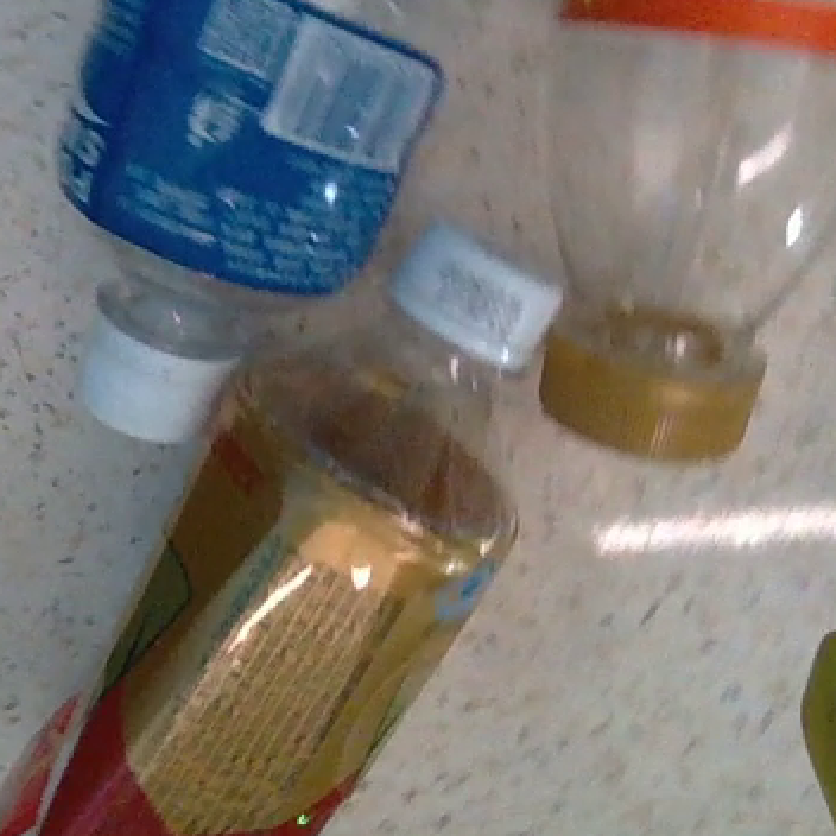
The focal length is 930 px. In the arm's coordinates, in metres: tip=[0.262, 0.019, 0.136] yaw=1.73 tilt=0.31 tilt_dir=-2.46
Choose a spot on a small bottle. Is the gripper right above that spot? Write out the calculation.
Small bottle: at (343, 535)
Going straight down, the gripper lands at: (426, 398)
Offset right in the image ≈ -0.011 m
Offset up in the image ≈ -0.013 m
Image right, in the arm's axes = (cos(yaw), sin(yaw)) = (cos(1.73), sin(1.73)) = (-0.159, 0.987)
Image up, in the arm's axes = (-sin(yaw), cos(yaw)) = (-0.987, -0.159)
Move = offset right × image right + offset up × image up = -0.011 × (-0.159, 0.987) + (-0.013) × (-0.987, -0.159) = (0.015, -0.009) m
Goal = tip + move = (0.262, 0.019) + (0.015, -0.009) = (0.277, 0.010) m
Distance to move = √(0.015² + (-0.009)²) = 0.017 m
Lined up (within 0.02 m)? 0.017 < 0.02, so yes
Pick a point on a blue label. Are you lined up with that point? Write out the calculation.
Blue label: at (243, 131)
Going straight down, the gripper lands at: (426, 398)
Offset right in the image ≈ -0.027 m
Offset up in the image ≈ 0.053 m
Image right, in the arm's axes = (cos(yaw), sin(yaw)) = (cos(1.73), sin(1.73)) = (-0.159, 0.987)
Image up, in the arm's axes = (-sin(yaw), cos(yaw)) = (-0.987, -0.159)
Move = offset right × image right + offset up × image up = -0.027 × (-0.159, 0.987) + 0.053 × (-0.987, -0.159) = (-0.048, -0.035) m
Goal = tip + move = (0.262, 0.019) + (-0.048, -0.035) = (0.214, -0.016) m
Distance to move = √((-0.048)² + (-0.035)²) = 0.059 m
Lined up (within 0.02 m)? 0.059 ≥ 0.02, so no
